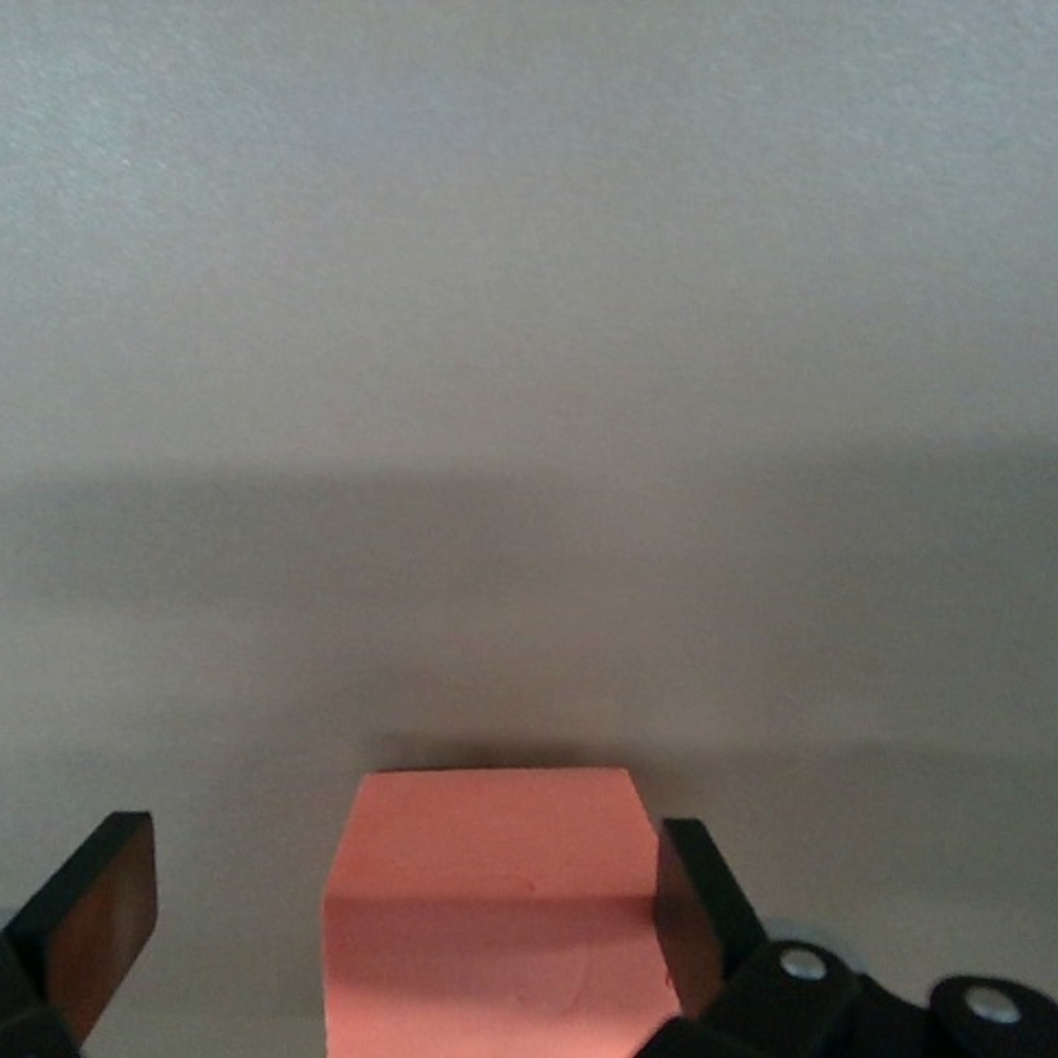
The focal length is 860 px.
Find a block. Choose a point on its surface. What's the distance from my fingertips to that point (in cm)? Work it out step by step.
Where the fingertips would meet: pixel (407, 861), depth ~ 16.4 cm
Block: pixel (490, 893), depth ~ 14.5 cm
Forward = object depth - fingertip depth = 14.5 - 16.4 = -1.9 cm
Right of the fingertips ~ 1.5 cm
Down from the fingertips ~ -0.2 cm
Straight-line distance = sqrt(forward**2 + right**2 + down**2) = sqrt((-1.9)**2 + 1.5**2 + (-0.2)**2) = 2.4 cm
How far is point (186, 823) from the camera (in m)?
0.216
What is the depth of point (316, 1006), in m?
0.228
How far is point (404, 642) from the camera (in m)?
0.196
